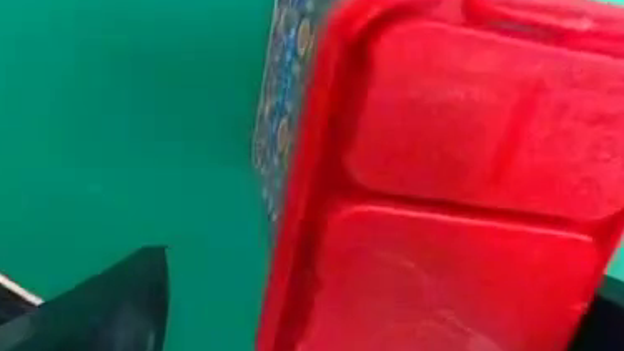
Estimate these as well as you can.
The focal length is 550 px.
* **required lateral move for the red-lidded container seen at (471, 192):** right
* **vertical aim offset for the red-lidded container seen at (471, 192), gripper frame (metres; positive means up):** +0.030
